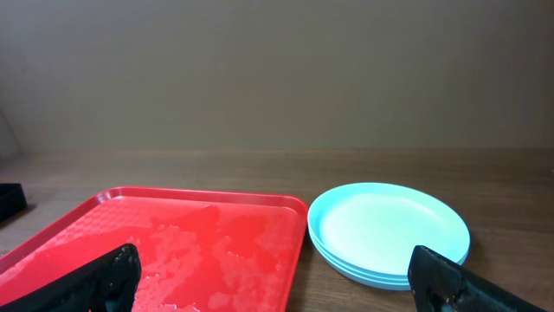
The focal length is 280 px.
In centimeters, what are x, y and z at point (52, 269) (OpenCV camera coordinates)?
(-29.8, 15.3, 37.2)

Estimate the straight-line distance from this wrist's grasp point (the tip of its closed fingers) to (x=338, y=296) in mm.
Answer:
237

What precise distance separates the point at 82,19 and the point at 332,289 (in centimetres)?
75.9

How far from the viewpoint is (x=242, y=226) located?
41.0 cm

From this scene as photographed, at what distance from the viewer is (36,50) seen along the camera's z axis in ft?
2.327

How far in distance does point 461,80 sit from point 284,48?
33.4cm

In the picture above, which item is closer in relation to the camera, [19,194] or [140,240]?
[140,240]

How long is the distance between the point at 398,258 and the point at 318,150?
33.2 cm

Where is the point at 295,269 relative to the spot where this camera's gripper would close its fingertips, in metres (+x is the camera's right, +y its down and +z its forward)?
(0.025, 0.100, 0.235)

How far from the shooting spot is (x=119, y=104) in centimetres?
71.7

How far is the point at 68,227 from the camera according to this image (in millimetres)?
457

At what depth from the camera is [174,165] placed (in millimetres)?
641

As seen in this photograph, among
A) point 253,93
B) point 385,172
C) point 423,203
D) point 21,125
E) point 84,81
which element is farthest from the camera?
point 21,125

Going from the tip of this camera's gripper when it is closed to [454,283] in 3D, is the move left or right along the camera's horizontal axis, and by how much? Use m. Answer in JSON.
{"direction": "right", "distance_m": 0.047}

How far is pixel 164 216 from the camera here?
45.5 cm

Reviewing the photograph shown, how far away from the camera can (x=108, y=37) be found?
0.643 meters

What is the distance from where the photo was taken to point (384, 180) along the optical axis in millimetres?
485

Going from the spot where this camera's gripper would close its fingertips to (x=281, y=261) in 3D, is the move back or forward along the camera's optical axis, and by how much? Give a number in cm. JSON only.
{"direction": "forward", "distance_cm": 24.8}

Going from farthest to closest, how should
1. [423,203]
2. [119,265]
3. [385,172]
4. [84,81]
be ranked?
[84,81]
[385,172]
[423,203]
[119,265]

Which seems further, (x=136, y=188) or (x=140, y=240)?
(x=136, y=188)

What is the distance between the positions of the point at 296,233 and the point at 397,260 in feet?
0.424

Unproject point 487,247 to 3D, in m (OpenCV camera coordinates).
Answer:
(0.253, 0.109, 0.329)

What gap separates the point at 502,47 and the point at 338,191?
376 millimetres

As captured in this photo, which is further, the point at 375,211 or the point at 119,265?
the point at 375,211

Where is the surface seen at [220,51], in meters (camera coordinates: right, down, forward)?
(-0.114, -0.218, 0.592)

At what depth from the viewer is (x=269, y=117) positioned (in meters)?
0.628

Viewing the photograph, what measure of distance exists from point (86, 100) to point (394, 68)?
2.467 ft
